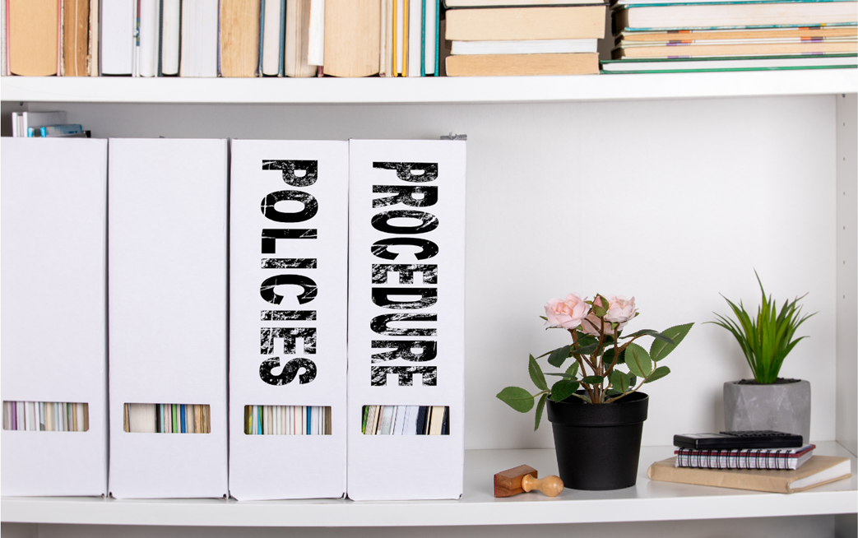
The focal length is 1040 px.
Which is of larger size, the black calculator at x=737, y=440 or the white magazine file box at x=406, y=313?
the white magazine file box
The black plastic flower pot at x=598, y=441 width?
approximately 10.5 centimetres
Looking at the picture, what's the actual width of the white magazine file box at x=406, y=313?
approximately 9.7 centimetres
